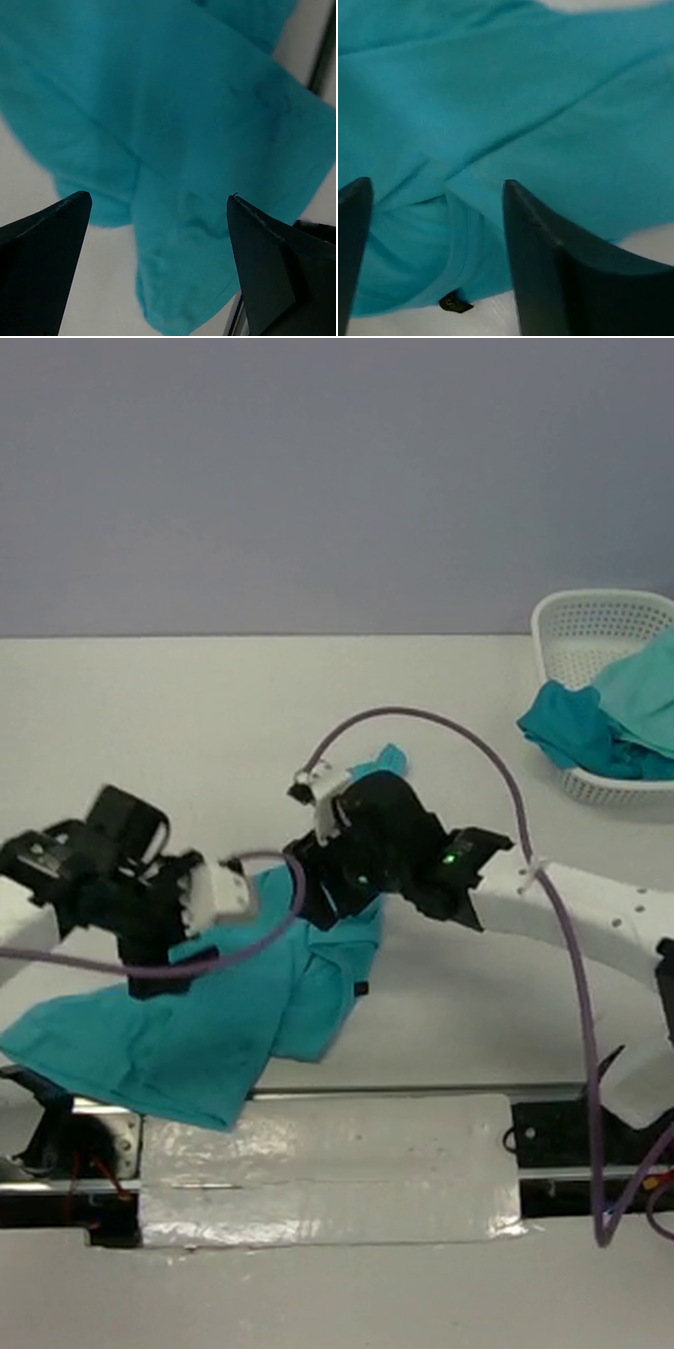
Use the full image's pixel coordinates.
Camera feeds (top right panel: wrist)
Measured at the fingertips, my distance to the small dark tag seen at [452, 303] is 132mm.
